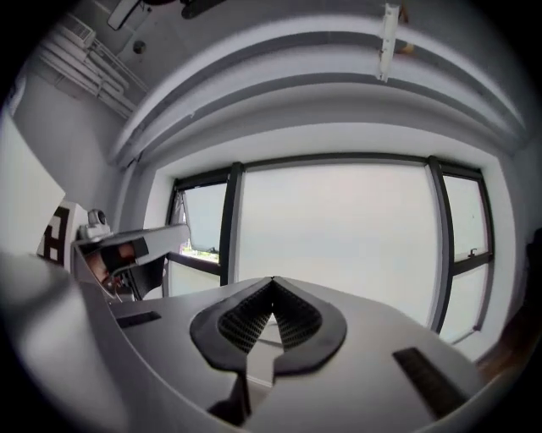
**Question:** how far away is the point at <344, 240> from the camera in this shot
Report lengths in cm.
**Answer:** 77.3

**Question:** Tell which is farther away: the point at <326, 269> or the point at <171, 228>.
**Answer:** point at <326, 269>

**Question:** Which is farther from the spot the photo was taken from, the point at <194, 195> or the point at <359, 251>?
**Answer:** point at <194, 195>

**Question:** How long would a straight line from the point at <171, 228> to the point at <344, 240> be? Report lengths in cm.
**Answer:** 88.7

**Question:** Tell me how far into the scene the point at <325, 214> sits, measured from the camera. Report lengths in cm.
**Answer:** 84.4

**Question:** Please determine how far apart the point at <359, 251> and the point at <325, 214> are. Report lengths in cm.
**Answer:** 33.9

